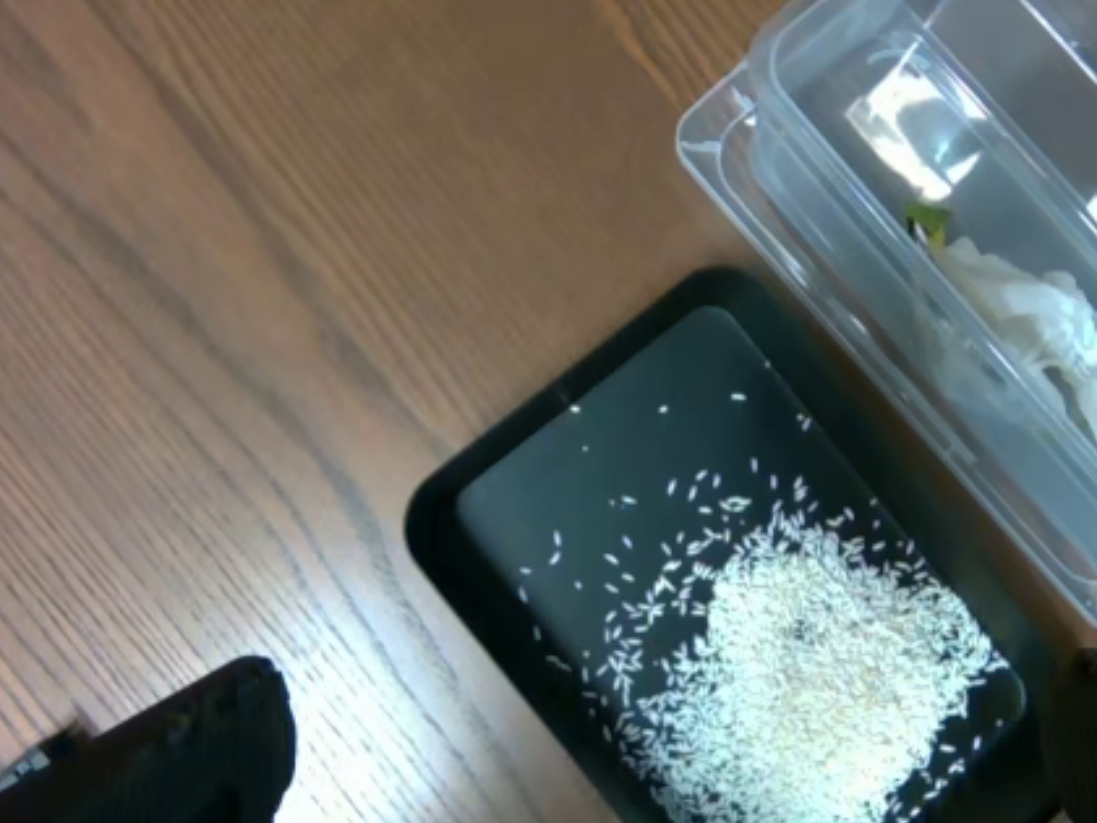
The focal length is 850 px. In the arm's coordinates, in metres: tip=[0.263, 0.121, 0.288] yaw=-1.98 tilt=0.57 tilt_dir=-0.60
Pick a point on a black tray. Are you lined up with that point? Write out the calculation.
Black tray: at (703, 393)
Spot straight below the gripper: (580, 540)
Error right in the picture: about 0.056 m
Error up in the picture: about 0.069 m
Picture right, in the arm's axes = (cos(yaw), sin(yaw)) = (cos(-1.98), sin(-1.98)) = (-0.398, -0.917)
Picture up, in the arm's axes = (-sin(yaw), cos(yaw)) = (0.917, -0.398)
Move = error right * picture right + error up * picture up = 0.056 * (-0.398, -0.917) + 0.069 * (0.917, -0.398) = (0.041, -0.079) m
New position = tip + move = (0.263, 0.121) + (0.041, -0.079) = (0.304, 0.042) m
Length of the move = sqrt(0.041^2 + (-0.079)^2) = 0.089 m
Lined up (within 0.02 m)? 0.089 >= 0.02, so no
